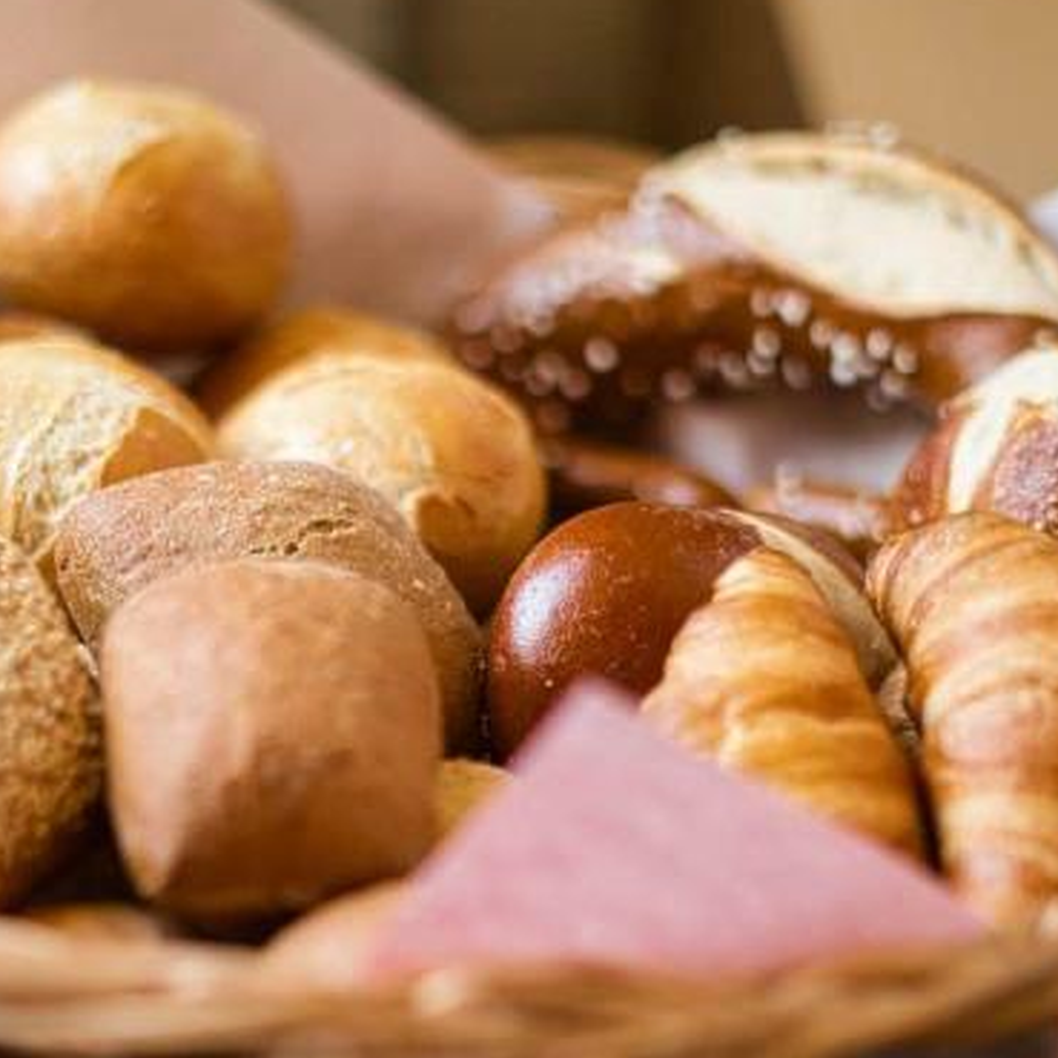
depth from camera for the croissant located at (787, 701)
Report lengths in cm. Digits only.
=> 85.2
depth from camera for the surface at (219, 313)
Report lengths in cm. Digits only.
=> 112.0
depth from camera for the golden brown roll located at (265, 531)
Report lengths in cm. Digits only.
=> 91.4
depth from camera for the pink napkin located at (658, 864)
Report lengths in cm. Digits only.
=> 73.6
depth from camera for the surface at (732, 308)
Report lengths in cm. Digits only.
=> 114.7
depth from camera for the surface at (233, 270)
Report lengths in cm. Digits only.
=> 111.1
